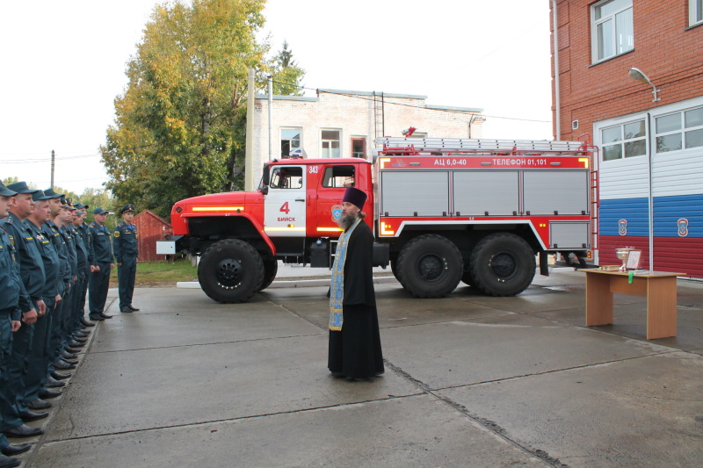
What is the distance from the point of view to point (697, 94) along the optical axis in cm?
1172

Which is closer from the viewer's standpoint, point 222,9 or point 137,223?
point 137,223

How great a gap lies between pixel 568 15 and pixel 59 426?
1605cm

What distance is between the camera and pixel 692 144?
1201 centimetres

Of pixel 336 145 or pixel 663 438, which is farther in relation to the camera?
pixel 336 145

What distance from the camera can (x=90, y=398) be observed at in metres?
5.06

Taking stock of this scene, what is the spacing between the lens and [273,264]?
11.9 metres

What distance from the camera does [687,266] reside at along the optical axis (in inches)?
480

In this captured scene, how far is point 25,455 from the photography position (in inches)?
150

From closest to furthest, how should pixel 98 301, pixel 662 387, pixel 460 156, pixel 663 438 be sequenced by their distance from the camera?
1. pixel 663 438
2. pixel 662 387
3. pixel 98 301
4. pixel 460 156

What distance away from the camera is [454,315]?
9016 mm

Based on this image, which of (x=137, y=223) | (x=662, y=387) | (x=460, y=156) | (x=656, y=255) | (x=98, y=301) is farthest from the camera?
(x=137, y=223)

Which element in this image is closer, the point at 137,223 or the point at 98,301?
the point at 98,301

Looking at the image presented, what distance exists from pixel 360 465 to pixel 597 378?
116 inches

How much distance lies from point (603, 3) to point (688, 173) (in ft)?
17.7

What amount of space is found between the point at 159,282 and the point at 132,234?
5280mm

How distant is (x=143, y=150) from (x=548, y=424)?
2777 cm

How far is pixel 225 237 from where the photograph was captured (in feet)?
36.4

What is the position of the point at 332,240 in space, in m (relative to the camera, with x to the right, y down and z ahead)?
(-0.38, 0.12, 10.98)

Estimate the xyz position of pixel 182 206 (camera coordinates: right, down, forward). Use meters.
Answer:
(-3.31, -0.53, 10.70)

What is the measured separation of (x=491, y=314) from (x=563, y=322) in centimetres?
120

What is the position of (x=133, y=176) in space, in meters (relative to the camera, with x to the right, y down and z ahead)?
(-11.95, -3.13, 29.89)

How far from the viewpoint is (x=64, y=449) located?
3918mm
